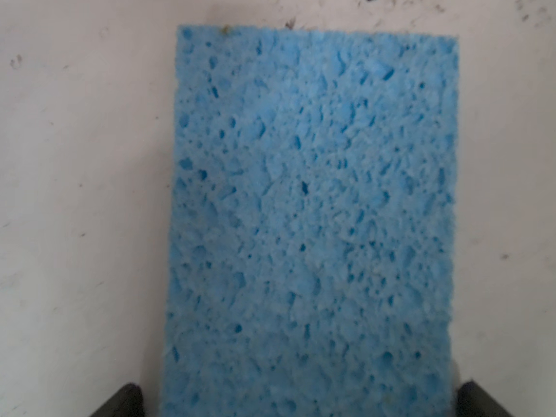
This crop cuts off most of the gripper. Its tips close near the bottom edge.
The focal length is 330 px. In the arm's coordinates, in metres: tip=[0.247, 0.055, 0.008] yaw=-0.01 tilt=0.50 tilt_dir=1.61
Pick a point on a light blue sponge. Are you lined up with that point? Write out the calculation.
Light blue sponge: pixel (304, 398)
Where the gripper would land: (298, 400)
Error right in the picture ≈ 0.002 m
Error up in the picture ≈ 0.006 m
Picture right, in the arm's axes = (cos(yaw), sin(yaw)) = (cos(-0.01), sin(-0.01)) = (1.000, -0.010)
Picture up, in the arm's axes = (-sin(yaw), cos(yaw)) = (0.010, 1.000)
Move = error right · picture right + error up · picture up = 0.002 · (1.000, -0.010) + 0.006 · (0.010, 1.000) = (0.002, 0.006) m
Goal = tip + move = (0.247, 0.055) + (0.002, 0.006) = (0.249, 0.061) m
Distance to move = √(0.002² + 0.006²) = 0.006 m
Lined up (within 0.02 m)? 0.006 < 0.02, so yes
